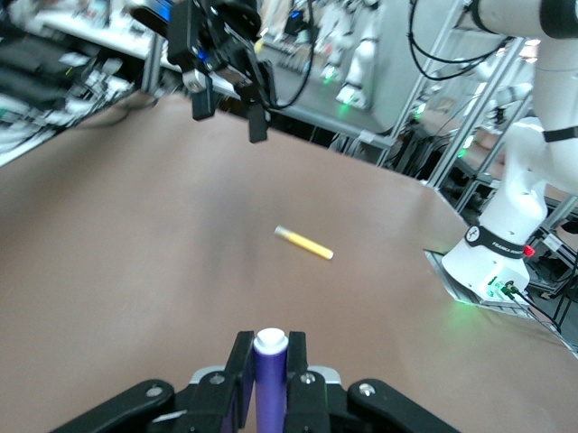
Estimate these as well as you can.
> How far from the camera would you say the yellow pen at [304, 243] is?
0.745 meters
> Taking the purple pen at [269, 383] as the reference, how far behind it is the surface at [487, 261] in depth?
0.626 meters
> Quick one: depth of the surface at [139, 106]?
1.091 meters
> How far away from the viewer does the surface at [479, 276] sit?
0.783 meters
